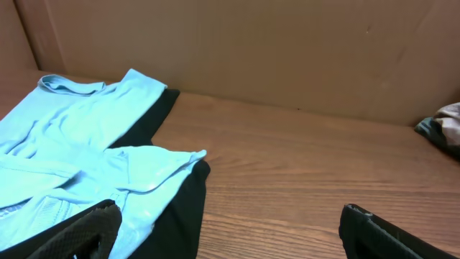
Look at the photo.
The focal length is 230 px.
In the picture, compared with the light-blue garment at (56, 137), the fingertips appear lower.
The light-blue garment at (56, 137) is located 14.7 inches from the end effector's fingertips.
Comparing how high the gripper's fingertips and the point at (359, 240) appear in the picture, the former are higher.
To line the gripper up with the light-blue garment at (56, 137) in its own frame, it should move 10.5 inches left and 3.7 inches down.
